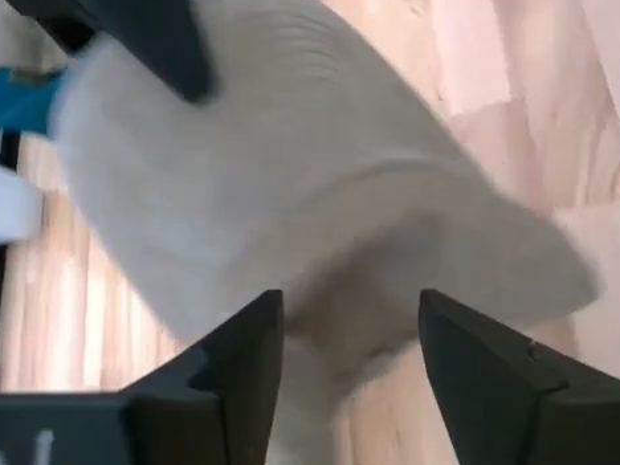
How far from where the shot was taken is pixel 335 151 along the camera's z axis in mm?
135

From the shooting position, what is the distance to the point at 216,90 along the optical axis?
5.16 inches

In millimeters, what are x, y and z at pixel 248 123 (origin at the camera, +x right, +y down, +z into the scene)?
(-19, -34, 133)

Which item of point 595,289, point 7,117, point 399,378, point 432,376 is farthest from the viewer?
point 7,117

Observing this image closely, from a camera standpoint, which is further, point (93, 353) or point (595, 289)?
point (93, 353)

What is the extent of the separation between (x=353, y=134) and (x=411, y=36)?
0.232m

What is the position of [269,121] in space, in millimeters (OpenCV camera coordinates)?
(-12, -34, 133)

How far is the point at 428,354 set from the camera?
0.099m

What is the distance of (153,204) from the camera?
0.147 meters

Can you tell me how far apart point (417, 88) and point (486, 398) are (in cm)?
28.0

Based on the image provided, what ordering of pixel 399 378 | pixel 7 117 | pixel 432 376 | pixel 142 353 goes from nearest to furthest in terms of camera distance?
pixel 432 376 → pixel 399 378 → pixel 142 353 → pixel 7 117

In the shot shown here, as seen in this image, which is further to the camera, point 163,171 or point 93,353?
point 93,353

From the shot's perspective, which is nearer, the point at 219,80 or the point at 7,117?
the point at 219,80

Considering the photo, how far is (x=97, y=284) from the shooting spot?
406 mm

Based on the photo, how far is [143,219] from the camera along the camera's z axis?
0.150 meters

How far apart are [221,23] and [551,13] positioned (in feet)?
0.853

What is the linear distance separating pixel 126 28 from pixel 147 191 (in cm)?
5.0

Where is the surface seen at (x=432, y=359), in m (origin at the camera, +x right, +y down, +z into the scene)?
(0.028, 0.029, 0.096)

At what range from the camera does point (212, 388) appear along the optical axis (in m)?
0.060

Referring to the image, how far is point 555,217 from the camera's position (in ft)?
0.838

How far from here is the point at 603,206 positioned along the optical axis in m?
0.247

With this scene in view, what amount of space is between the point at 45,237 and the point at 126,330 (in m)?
0.163
